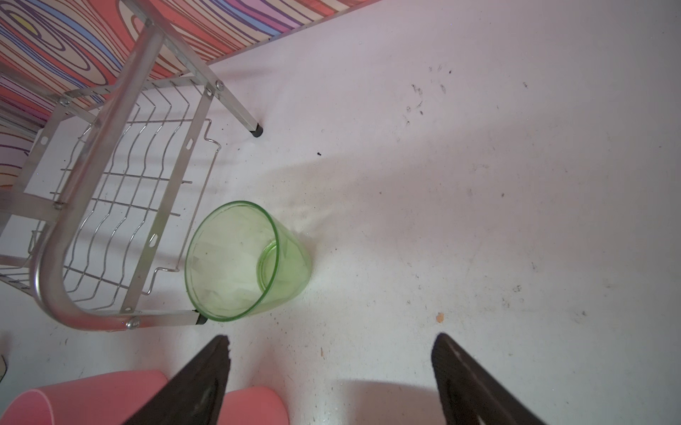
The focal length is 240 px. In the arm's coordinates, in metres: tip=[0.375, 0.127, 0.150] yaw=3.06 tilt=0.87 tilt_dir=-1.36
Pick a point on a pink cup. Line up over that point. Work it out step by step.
Pink cup: at (103, 399)
Going straight down, the gripper lands at: (372, 323)
Gap right in the picture ≈ -0.221 m
Gap up in the picture ≈ -0.054 m
Picture right, in the arm's axes = (cos(yaw), sin(yaw)) = (cos(3.06), sin(3.06)) = (-0.997, 0.082)
Picture up, in the arm's axes = (-sin(yaw), cos(yaw)) = (-0.082, -0.997)
Move = gap right × picture right + gap up × picture up = -0.221 × (-0.997, 0.082) + (-0.054) × (-0.082, -0.997) = (0.225, 0.036) m
Goal = tip + move = (0.375, 0.127) + (0.225, 0.036) = (0.600, 0.163) m
Length of the move = √(0.225² + 0.036²) = 0.228 m
Lined up already (within 0.02 m)? 0.228 ≥ 0.02, so no
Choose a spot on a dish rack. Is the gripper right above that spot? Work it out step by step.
Dish rack: at (110, 261)
Going straight down, the gripper lands at: (372, 323)
Gap right in the picture ≈ -0.379 m
Gap up in the picture ≈ 0.073 m
Picture right, in the arm's axes = (cos(yaw), sin(yaw)) = (cos(3.06), sin(3.06)) = (-0.997, 0.082)
Picture up, in the arm's axes = (-sin(yaw), cos(yaw)) = (-0.082, -0.997)
Move = gap right × picture right + gap up × picture up = -0.379 × (-0.997, 0.082) + 0.073 × (-0.082, -0.997) = (0.372, -0.104) m
Goal = tip + move = (0.375, 0.127) + (0.372, -0.104) = (0.747, 0.023) m
Length of the move = √(0.372² + (-0.104)²) = 0.386 m
Lined up (within 0.02 m)? 0.386 ≥ 0.02, so no
